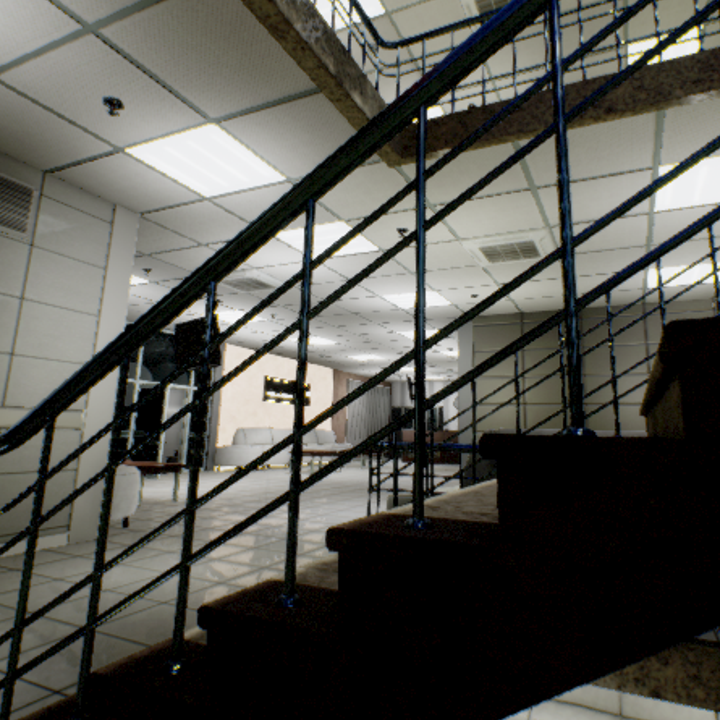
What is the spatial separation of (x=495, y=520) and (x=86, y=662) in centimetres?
106

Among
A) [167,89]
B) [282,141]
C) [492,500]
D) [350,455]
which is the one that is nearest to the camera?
[350,455]

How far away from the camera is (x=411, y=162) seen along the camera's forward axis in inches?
161

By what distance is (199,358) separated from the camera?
133cm

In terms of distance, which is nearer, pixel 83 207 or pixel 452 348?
pixel 83 207

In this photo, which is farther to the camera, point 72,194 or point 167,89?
point 72,194

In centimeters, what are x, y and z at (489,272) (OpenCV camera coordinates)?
(185, -126, 720)

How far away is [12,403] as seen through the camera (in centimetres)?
449

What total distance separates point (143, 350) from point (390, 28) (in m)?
8.41

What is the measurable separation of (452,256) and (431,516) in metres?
5.76

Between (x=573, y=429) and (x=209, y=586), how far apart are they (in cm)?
343

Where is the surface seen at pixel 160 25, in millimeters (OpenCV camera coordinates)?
(-1132, -1918, 2846)

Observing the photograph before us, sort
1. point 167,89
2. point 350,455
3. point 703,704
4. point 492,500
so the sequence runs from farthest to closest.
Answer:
point 167,89 > point 703,704 > point 492,500 > point 350,455

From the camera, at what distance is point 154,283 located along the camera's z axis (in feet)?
27.4

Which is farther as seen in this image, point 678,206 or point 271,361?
point 271,361

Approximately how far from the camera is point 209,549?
123 cm

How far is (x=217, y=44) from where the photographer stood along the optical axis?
2.98 m

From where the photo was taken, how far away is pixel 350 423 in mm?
19862

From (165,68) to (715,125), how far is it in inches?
151

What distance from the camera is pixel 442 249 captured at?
6.32 m

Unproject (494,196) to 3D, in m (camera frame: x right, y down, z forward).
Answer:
(1.30, -1.58, 4.81)

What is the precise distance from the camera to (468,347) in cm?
983

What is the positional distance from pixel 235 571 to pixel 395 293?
5.35m
